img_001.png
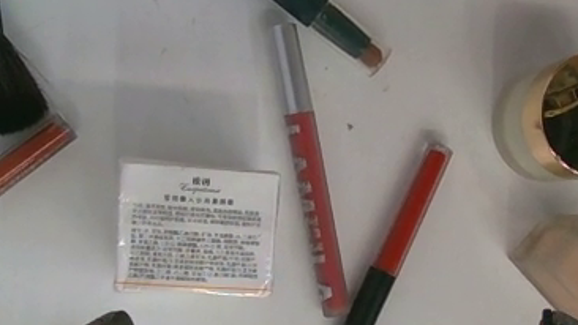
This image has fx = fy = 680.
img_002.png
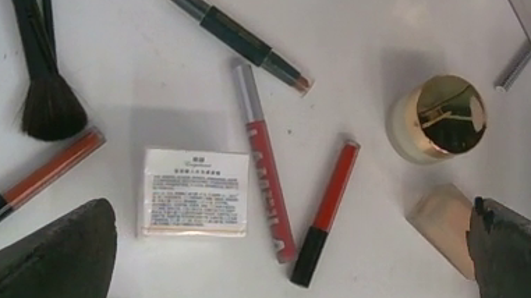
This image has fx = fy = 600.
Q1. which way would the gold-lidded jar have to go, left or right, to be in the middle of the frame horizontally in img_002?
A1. Left.

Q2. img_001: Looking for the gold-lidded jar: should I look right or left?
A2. Right.

